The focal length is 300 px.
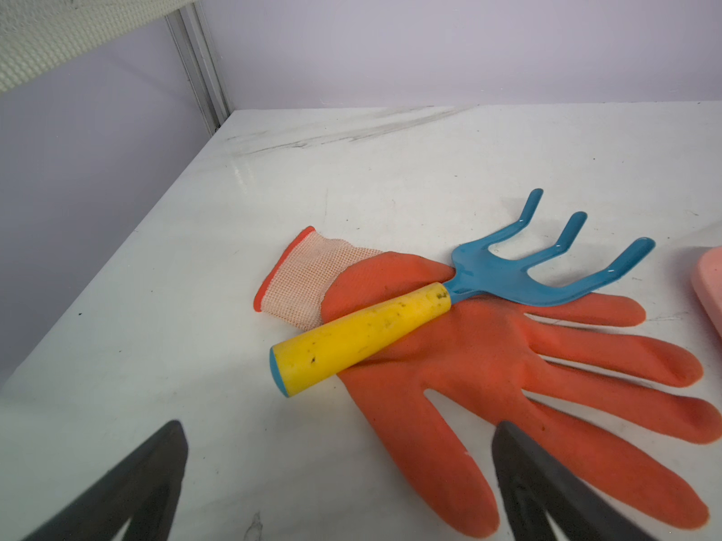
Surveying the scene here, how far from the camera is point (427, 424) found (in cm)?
13.8

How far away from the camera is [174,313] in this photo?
0.203 meters

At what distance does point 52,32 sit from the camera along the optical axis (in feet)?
0.387

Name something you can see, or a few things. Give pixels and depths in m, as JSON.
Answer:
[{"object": "orange glove", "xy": [480, 374], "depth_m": 0.148}]

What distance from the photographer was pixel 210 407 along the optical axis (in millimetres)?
162

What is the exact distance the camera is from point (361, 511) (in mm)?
132

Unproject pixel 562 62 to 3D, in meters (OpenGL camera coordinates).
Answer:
(0.222, 0.215, -0.348)

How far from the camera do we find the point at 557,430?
132 millimetres

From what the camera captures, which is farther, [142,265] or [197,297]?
[142,265]

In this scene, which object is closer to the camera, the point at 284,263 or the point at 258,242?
the point at 284,263

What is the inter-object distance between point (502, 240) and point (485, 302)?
0.067 meters

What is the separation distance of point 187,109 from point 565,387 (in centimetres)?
44.9

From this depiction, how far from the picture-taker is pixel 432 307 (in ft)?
0.547

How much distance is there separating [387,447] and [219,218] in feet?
0.724

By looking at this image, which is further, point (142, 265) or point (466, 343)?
point (142, 265)

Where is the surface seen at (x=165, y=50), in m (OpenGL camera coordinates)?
(-0.223, 0.235, -0.330)

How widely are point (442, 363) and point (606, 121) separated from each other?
0.321 meters

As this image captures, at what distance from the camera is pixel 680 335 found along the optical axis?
0.565 ft
